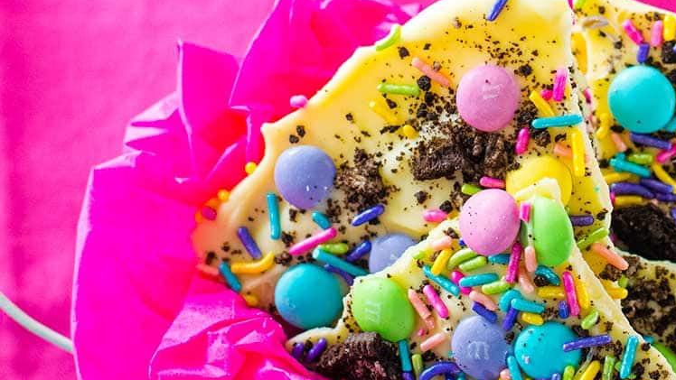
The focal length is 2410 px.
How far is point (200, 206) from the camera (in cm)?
52.4
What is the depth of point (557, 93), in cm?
50.2
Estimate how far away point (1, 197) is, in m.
0.626
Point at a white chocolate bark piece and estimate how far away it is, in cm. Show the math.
Position in the image: (413, 141)
Edge pixels: (201, 261), (569, 53)
Size in the image = √((569 - 201)² + (261 - 53)²) = 423 px
True size ≈ 9.0 cm
Distance = focal length · true size / size in the image = 2410 · 9.0 / 423 = 51.3 cm
